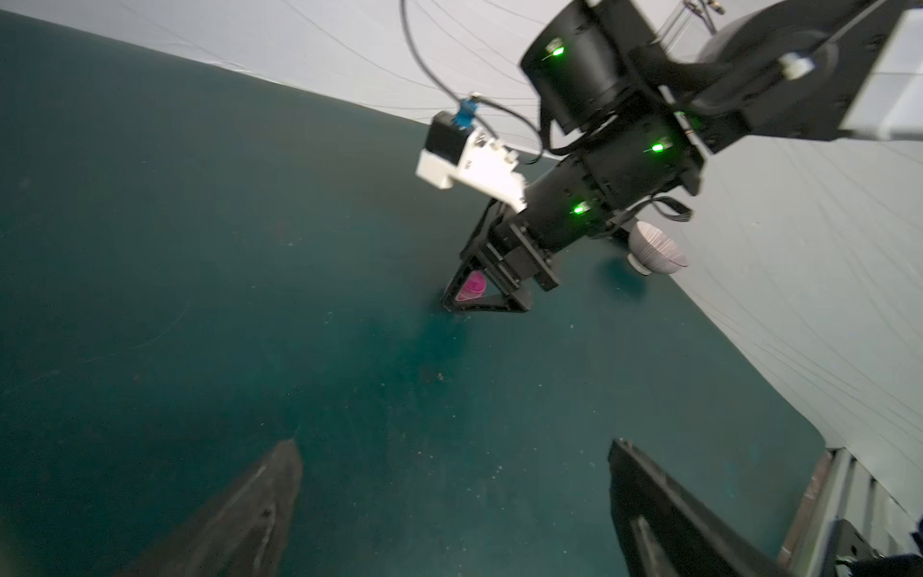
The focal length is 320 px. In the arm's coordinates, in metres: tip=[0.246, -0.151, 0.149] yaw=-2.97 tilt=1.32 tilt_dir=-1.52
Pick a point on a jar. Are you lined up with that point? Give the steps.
Jar: at (472, 289)
Spot straight below the gripper: (349, 551)
Gap right in the image ≈ 0.066 m
Gap up in the image ≈ 0.190 m
Image right, in the arm's axes = (cos(yaw), sin(yaw)) = (cos(-2.97), sin(-2.97)) = (-0.985, -0.171)
Image up, in the arm's axes = (-sin(yaw), cos(yaw)) = (0.171, -0.985)
Move = gap right * image right + gap up * image up = 0.066 * (-0.985, -0.171) + 0.190 * (0.171, -0.985) = (-0.033, -0.198) m
New position = tip + move = (0.246, -0.151) + (-0.033, -0.198) = (0.213, -0.349) m
Length of the move = sqrt((-0.033)^2 + (-0.198)^2) = 0.201 m
Lined up (within 0.02 m)? 0.201 >= 0.02, so no
